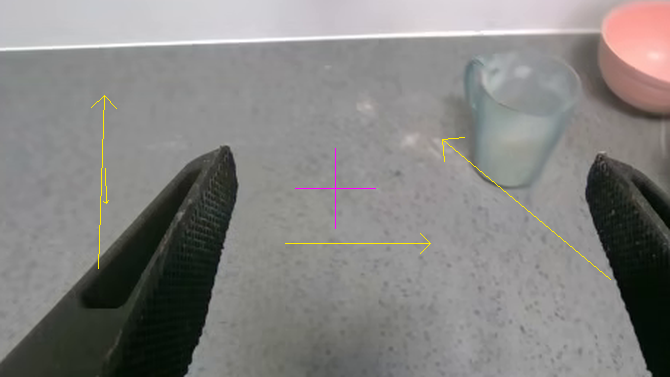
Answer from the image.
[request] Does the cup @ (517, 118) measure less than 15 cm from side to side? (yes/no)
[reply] Yes
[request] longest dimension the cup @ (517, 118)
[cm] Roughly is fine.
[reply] 13
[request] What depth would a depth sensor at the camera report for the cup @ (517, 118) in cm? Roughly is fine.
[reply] 39
